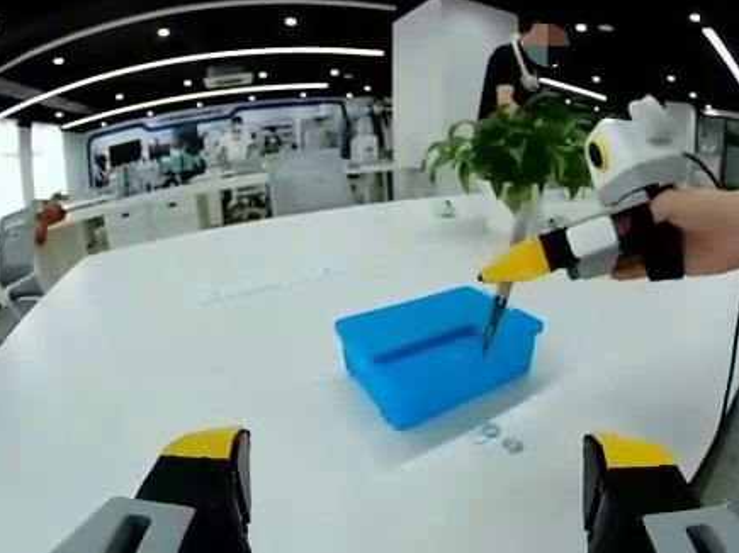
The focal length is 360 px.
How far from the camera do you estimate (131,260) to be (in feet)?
2.602

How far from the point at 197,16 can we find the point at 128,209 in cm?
246.9

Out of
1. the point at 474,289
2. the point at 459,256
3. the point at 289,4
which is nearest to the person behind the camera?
the point at 474,289

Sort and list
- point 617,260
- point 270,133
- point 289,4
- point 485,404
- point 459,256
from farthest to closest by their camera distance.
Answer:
point 270,133
point 289,4
point 459,256
point 485,404
point 617,260

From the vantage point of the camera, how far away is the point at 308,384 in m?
0.338

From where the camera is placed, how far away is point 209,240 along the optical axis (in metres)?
0.916

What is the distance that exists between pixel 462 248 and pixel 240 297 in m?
0.437

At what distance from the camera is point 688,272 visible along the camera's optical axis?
7.56 inches

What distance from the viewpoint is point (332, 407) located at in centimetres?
30.3

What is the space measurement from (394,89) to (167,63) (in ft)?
10.552

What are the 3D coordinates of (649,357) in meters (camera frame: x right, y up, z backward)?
(0.304, -0.095, -0.300)

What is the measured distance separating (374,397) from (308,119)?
517.0 cm

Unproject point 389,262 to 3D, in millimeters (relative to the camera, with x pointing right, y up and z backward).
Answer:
(37, 26, -657)

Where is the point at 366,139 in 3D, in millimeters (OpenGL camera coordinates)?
(-62, 1421, -3566)

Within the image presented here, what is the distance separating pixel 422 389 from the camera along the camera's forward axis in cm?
26.1

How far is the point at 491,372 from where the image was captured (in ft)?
0.963

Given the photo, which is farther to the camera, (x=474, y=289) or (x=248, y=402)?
(x=474, y=289)

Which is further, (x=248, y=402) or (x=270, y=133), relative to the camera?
(x=270, y=133)

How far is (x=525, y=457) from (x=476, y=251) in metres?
0.505

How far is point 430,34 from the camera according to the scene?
275.0 centimetres

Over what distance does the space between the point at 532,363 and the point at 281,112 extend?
5217mm

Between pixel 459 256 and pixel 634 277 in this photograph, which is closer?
pixel 634 277

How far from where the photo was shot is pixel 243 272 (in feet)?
2.146
